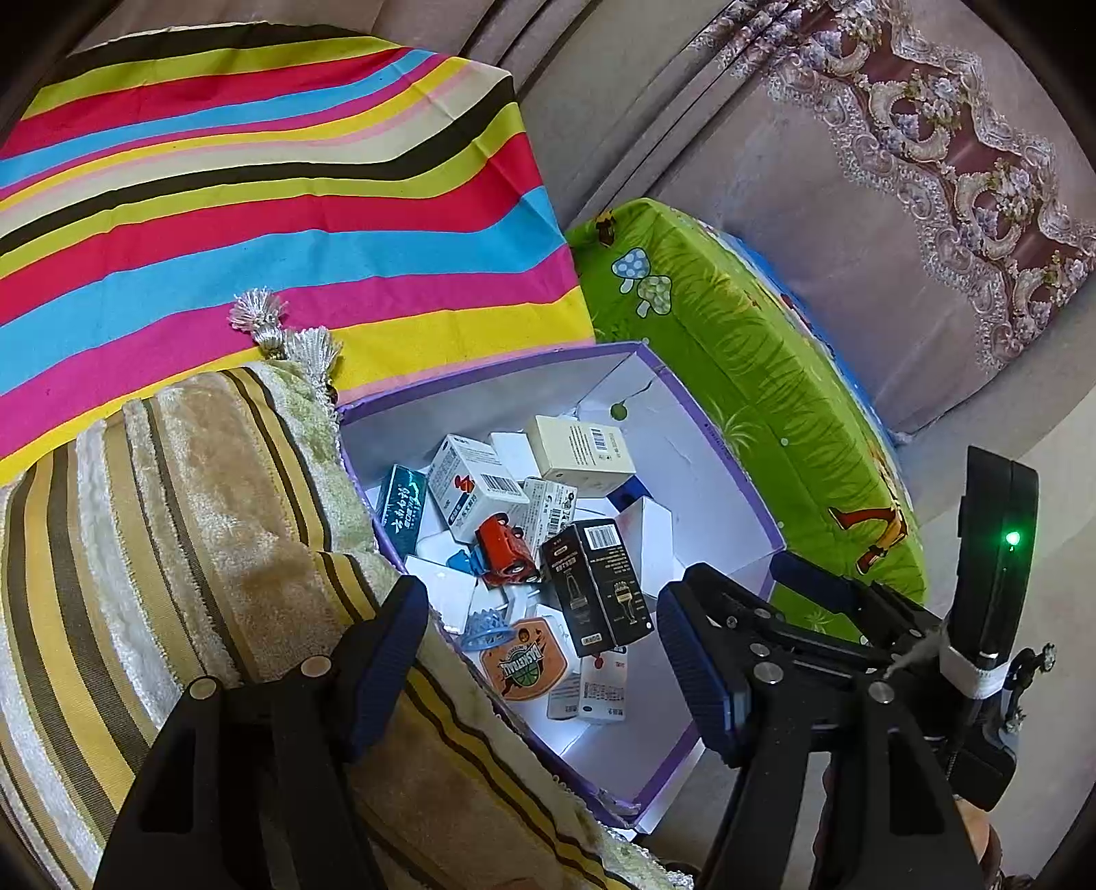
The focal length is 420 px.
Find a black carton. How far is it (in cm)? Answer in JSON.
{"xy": [603, 589], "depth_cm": 24.9}
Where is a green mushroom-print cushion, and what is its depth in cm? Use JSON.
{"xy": [740, 355], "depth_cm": 47.0}
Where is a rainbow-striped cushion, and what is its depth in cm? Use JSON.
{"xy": [275, 205], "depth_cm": 23.1}
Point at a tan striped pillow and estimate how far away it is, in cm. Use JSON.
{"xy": [206, 513], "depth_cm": 7.7}
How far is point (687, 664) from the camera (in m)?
0.086
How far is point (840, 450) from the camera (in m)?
0.435
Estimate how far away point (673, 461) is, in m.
0.400
